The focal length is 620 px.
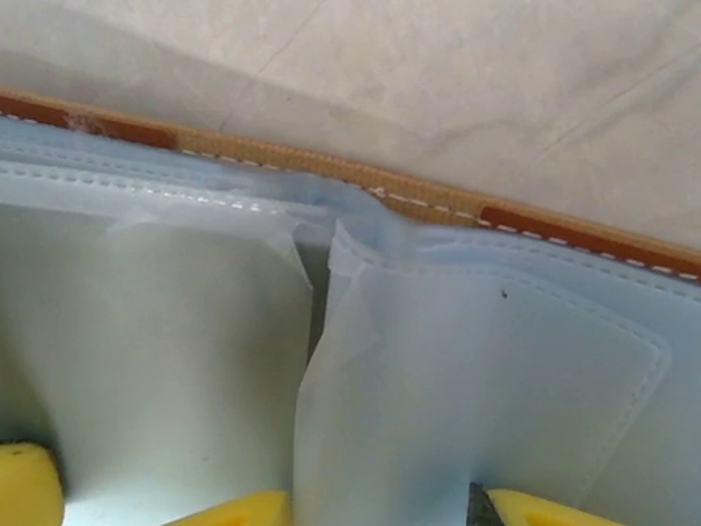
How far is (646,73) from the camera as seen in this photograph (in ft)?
0.219

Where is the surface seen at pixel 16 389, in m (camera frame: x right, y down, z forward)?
(-0.057, 0.022, 0.107)

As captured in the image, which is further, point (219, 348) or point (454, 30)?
point (219, 348)

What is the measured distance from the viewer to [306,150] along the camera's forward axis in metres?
0.086

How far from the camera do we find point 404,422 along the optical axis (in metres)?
0.089

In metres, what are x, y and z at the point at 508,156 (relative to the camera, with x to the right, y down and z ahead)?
(0.019, -0.013, 0.076)

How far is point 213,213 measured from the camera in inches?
3.57

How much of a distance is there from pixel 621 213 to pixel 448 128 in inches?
0.92

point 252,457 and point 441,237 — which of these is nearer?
point 441,237

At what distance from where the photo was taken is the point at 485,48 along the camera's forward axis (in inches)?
2.85

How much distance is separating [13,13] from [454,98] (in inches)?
2.79

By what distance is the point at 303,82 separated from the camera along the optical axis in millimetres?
83

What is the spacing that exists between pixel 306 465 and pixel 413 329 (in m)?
0.031

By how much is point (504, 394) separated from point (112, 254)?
0.062m

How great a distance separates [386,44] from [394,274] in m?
0.029

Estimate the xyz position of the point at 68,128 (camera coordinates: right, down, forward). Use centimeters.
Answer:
(-4.3, -2.0, 9.6)

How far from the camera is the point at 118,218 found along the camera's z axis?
0.095 metres

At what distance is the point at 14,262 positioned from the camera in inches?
4.02

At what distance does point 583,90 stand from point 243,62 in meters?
0.045

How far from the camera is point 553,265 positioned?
77 millimetres
